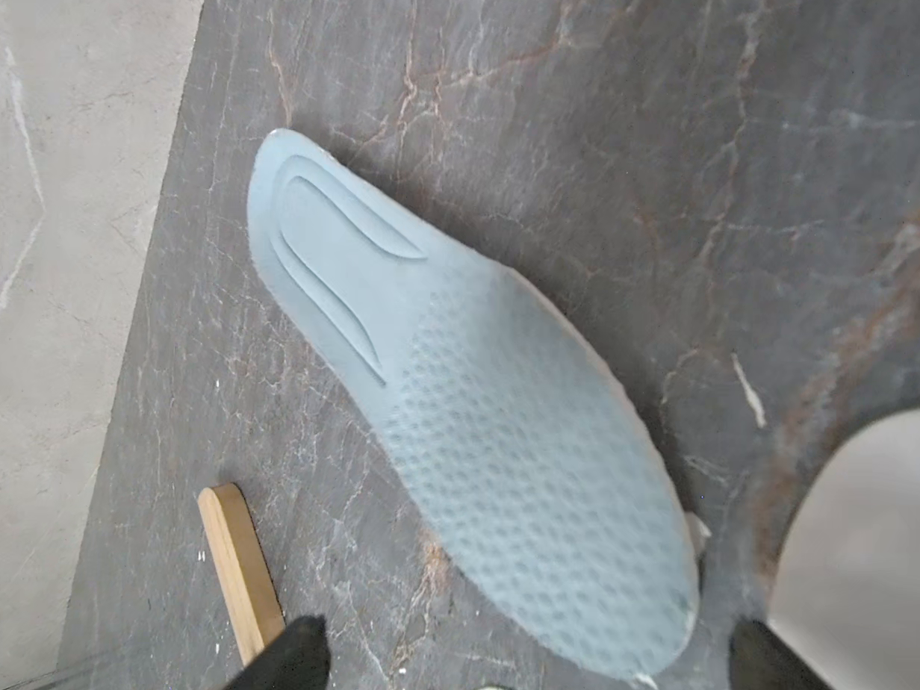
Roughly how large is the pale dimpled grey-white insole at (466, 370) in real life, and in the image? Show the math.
Real span: about 20.8 cm
Edge pixels: (312, 143), (667, 664)
Span in the image = sqrt((667 - 312)^2 + (664 - 143)^2) = 630 px
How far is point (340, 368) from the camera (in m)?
0.20
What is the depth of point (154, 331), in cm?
37.2
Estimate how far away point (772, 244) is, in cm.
10.5
